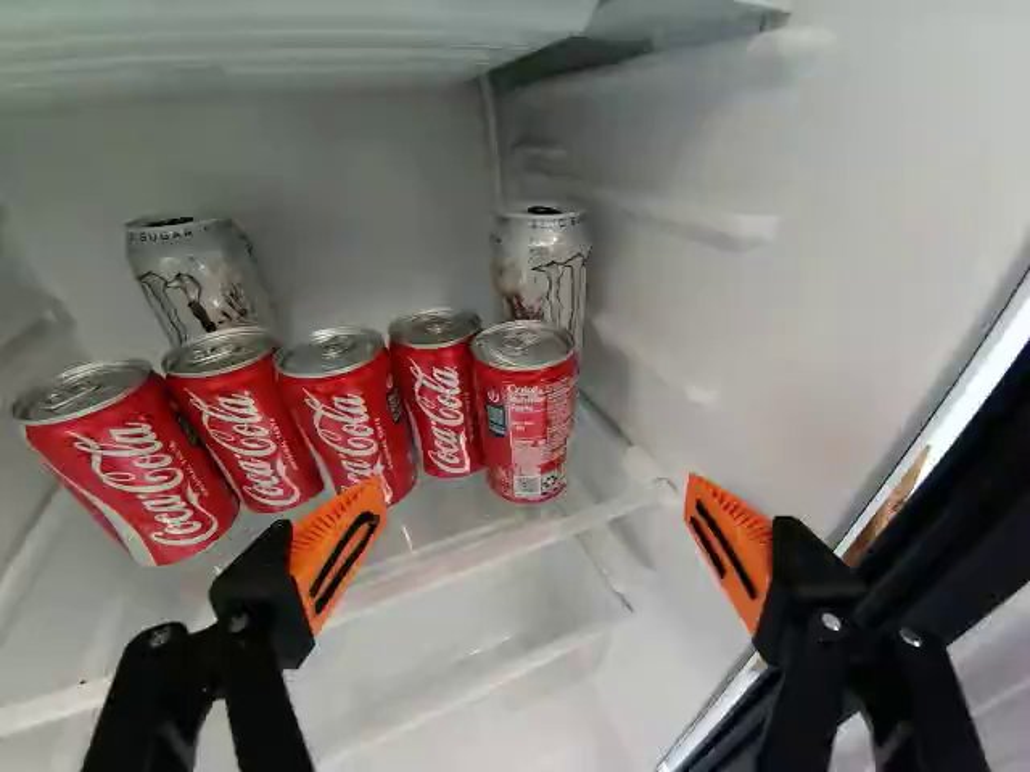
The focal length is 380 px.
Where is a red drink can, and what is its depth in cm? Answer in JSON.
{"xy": [523, 357], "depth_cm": 19.7}
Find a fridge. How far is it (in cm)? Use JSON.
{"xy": [795, 172], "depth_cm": 14.1}
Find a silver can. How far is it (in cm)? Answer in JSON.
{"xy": [195, 266], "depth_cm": 21.9}
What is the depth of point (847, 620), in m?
0.11
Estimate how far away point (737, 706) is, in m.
0.27
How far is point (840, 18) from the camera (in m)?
0.12
